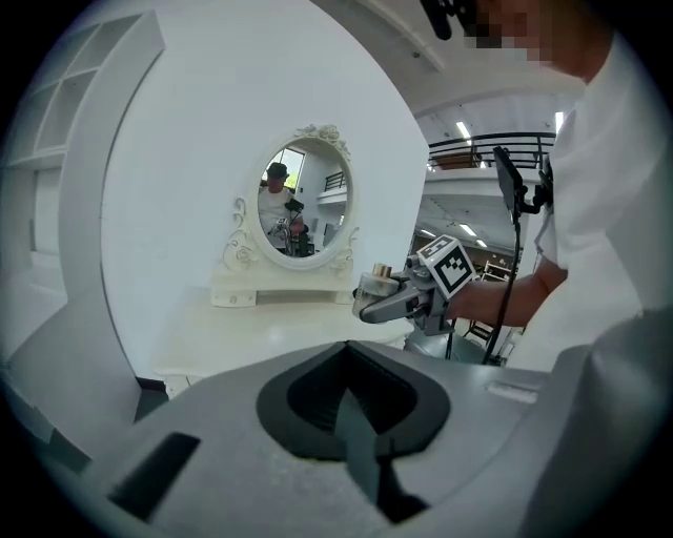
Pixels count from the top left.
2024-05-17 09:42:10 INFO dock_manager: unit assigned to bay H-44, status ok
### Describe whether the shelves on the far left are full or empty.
The shelves on the left look empty.

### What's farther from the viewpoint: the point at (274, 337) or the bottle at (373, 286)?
point at (274, 337)

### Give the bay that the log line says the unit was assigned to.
The unit was assigned to bay H-44.

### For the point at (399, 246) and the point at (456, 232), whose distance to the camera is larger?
point at (456, 232)

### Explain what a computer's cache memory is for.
Cache memory keeps frequently used data close to the processor so it can be accessed quickly.

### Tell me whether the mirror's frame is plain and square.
No, it isn't.

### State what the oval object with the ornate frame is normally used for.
Looking at your reflection

